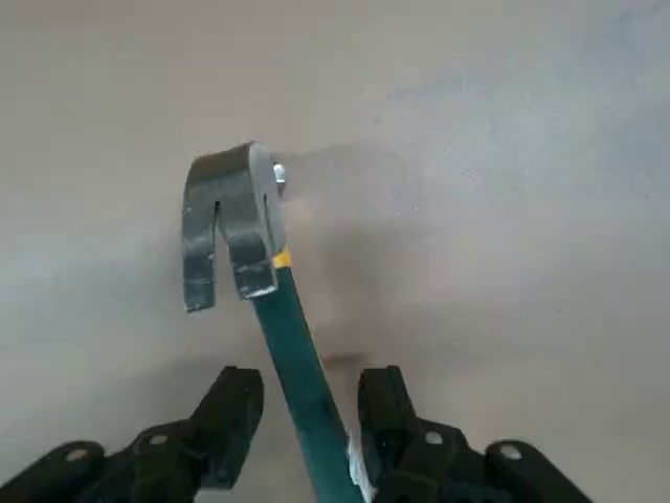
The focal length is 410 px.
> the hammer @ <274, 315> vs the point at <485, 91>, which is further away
the point at <485, 91>
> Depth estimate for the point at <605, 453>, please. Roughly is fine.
20 cm
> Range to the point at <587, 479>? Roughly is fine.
20 cm
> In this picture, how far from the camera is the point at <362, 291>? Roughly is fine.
20 cm
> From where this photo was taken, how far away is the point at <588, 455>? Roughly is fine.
20 cm
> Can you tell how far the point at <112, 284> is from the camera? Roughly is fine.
20 cm
